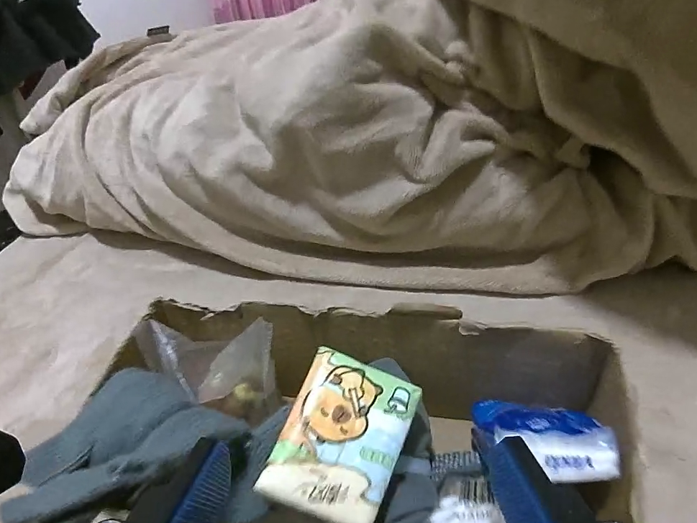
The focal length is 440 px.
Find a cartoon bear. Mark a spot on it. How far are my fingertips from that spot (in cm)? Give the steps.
Where the fingertips would meet: at (363, 447), depth ≈ 12.9 cm
Cartoon bear: at (341, 446), depth ≈ 16.1 cm
Ahead = object depth - fingertip depth = 16.1 - 12.9 = 3.2 cm
Right of the fingertips ≈ -0.8 cm
Down from the fingertips ≈ 0.9 cm
Total distance = √(ahead² + right² + down²) = √(3.2² + (-0.8)² + 0.9²) = 3.4 cm
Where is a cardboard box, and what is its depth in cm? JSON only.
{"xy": [539, 349], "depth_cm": 19.7}
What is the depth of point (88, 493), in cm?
13.8
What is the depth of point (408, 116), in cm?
28.3
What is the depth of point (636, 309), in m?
0.282
